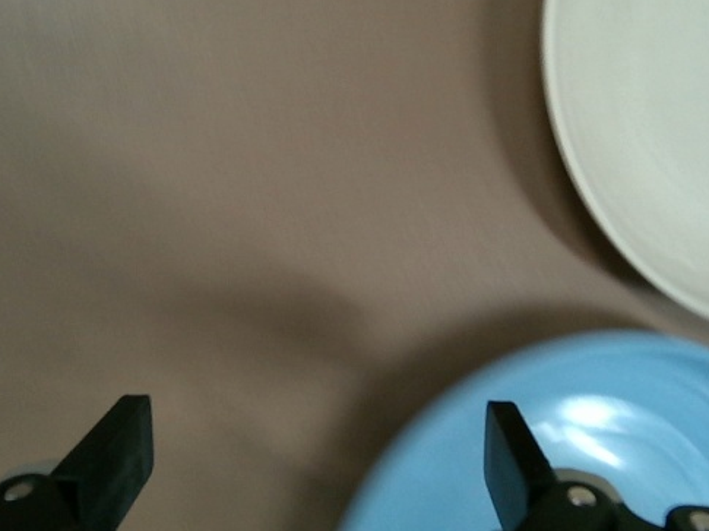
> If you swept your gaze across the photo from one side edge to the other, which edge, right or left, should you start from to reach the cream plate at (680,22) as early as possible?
right
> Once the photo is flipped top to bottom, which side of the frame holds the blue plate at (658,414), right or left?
right
